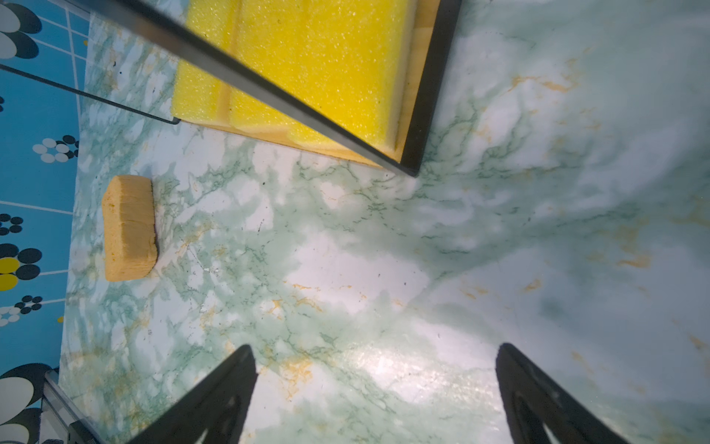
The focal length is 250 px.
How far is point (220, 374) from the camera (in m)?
0.08
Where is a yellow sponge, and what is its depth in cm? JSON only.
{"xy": [127, 202], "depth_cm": 29.3}
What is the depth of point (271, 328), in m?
0.20
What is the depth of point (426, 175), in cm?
14.7
